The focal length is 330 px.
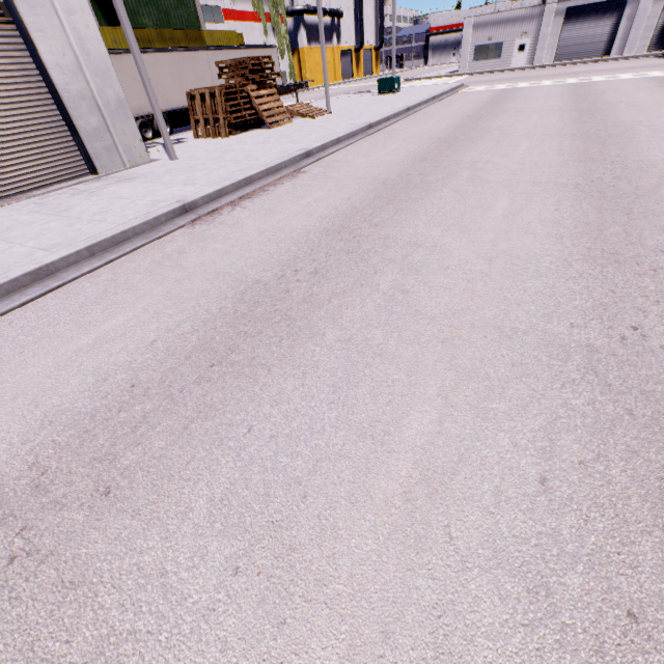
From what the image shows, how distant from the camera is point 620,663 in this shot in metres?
1.45

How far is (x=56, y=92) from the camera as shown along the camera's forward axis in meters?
9.64

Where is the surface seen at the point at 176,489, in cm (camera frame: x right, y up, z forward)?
(-107, -108, 229)

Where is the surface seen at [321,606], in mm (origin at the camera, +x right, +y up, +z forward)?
(-56, -1413, 1710)

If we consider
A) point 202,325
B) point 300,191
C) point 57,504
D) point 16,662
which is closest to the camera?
point 16,662

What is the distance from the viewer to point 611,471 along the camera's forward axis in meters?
2.09

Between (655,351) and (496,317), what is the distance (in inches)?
49.3

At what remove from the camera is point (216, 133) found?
14.8 metres

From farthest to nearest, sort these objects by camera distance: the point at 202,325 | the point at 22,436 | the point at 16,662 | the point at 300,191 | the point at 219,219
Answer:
the point at 300,191 > the point at 219,219 > the point at 202,325 > the point at 22,436 > the point at 16,662

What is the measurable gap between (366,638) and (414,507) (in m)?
0.68

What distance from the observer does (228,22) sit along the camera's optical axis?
126 feet

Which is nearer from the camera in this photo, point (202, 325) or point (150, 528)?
point (150, 528)

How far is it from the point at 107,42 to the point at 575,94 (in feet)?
85.6

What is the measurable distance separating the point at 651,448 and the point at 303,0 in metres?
68.3

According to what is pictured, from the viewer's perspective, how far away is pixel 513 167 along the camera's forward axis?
754 cm

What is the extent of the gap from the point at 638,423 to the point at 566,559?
1205 millimetres

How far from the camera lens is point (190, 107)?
1468cm

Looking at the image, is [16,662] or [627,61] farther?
[627,61]

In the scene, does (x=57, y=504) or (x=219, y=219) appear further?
(x=219, y=219)

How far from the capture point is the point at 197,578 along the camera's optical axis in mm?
1863

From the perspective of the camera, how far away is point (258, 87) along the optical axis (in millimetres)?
15312

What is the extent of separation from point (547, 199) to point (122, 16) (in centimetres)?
1187

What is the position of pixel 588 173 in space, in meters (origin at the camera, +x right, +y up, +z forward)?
(5.15, 3.18, 6.66)
